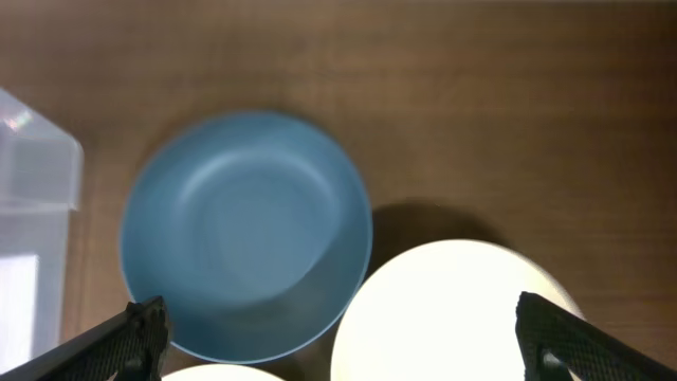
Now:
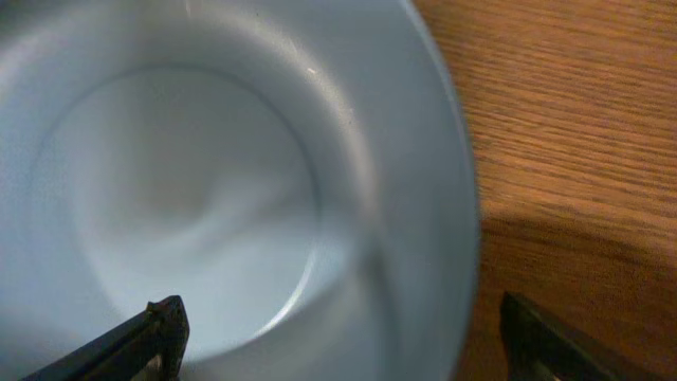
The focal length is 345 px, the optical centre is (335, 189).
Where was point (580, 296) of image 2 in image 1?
[432, 227]
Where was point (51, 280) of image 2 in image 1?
[207, 272]
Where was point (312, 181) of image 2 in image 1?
[314, 204]
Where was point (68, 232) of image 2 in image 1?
[212, 248]
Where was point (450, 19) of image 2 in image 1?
[354, 132]
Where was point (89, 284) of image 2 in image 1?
[225, 269]
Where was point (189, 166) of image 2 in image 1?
[262, 209]
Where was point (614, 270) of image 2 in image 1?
[442, 214]
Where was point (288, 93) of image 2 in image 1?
[297, 172]
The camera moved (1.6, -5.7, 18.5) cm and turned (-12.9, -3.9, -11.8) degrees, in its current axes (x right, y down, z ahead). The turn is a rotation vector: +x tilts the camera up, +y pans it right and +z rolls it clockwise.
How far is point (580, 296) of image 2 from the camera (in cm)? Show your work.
Match in image 1: (432, 227)
Lens distortion: small
Without the rotation = (432, 227) rotated by (12.9, 3.9, 11.8) degrees = (455, 171)
Disparity in x = 455 − 580 = -125 px
Pixels from centre = 455 − 335 = 120 px
Depth = (focal length × move right − pixels from centre × move ahead) / disparity = (345 × 1.6 − 120 × 18.5) / (-125) = (552 − 2220) / (-125) = -1668 / (-125) = 13.3 cm
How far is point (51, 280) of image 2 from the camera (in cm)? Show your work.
Match in image 1: (207, 272)
Lens distortion: small
Without the rotation = (207, 272) rotated by (12.9, 3.9, 11.8) degrees = (229, 168)
Disparity in x = 229 − 51 = 178 px
Pixels from centre = 229 − 335 = -106 px
Depth = (focal length × move right − pixels from centre × move ahead) / disparity = (345 × 1.6 − (-106) × 18.5) / 178 = (552 − (-1961)) / 178 = 2513 / 178 = 14.1 cm
